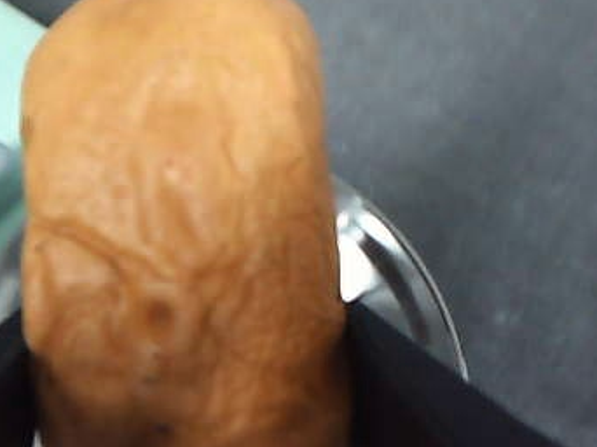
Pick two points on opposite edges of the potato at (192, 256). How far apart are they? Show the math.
Actual span ≈ 4.4 cm
Edges: (21, 267), (336, 248)
Span in pixels = √((336 - 21)² + (267 - 248)²) = 316 px
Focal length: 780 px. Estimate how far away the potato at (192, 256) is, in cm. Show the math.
Depth = focal length × actual span / span in pixels = 780 × 4.4 / 316 = 10.9 cm
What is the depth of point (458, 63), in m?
0.451
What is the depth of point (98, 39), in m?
0.113
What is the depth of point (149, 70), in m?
0.107
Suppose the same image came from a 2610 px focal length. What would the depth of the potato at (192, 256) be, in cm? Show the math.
Depth = focal length × actual span / span in pixels = 2610 × 4.4 / 316 = 36.3 cm
